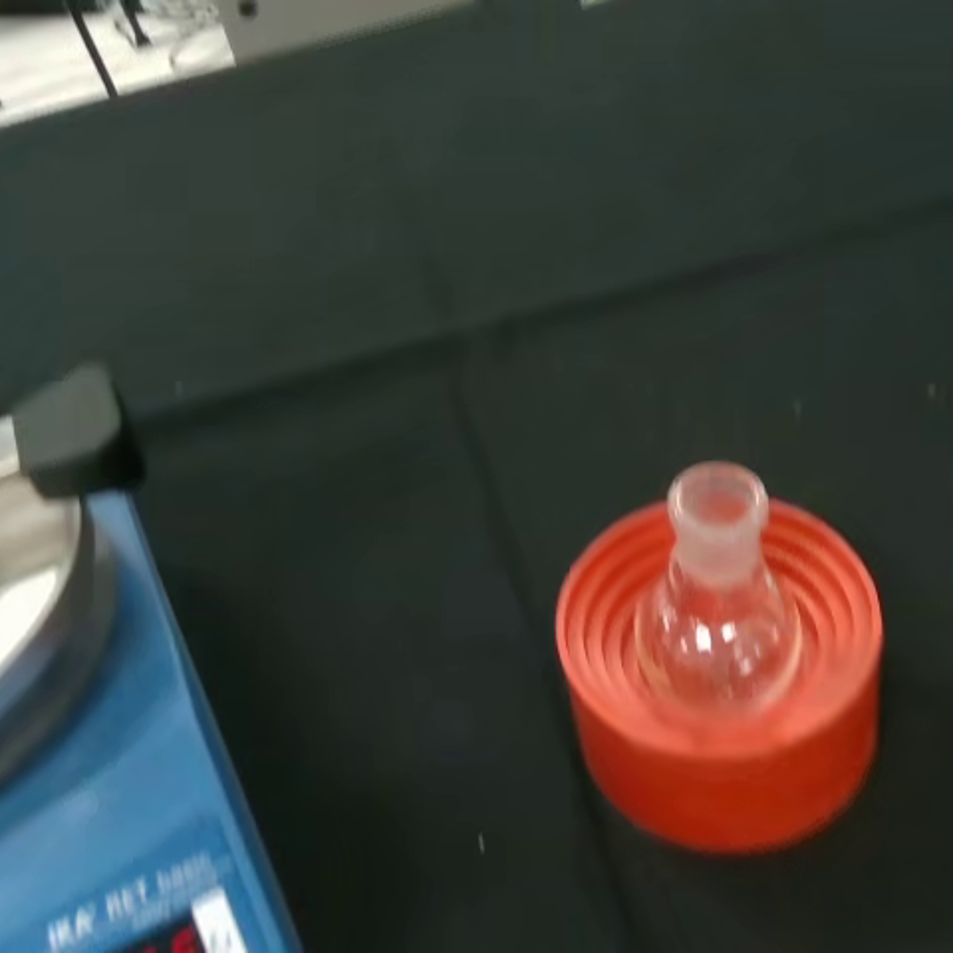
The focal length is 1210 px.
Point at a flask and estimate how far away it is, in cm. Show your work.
Pixel: (717, 610)
Opposite edges: (663, 573), (791, 604)
Apparent span = sqrt((791 - 663)**2 + (604 - 573)**2) = 132 px
Physical span ~ 4.0 cm
Distance from the camera = focal length * physical span / apparent span = 1210 * 4.0 / 132 = 36.7 cm
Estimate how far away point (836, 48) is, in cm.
69.0
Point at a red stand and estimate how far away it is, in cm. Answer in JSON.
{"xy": [725, 749], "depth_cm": 32.5}
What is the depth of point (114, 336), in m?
0.581
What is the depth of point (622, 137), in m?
0.652
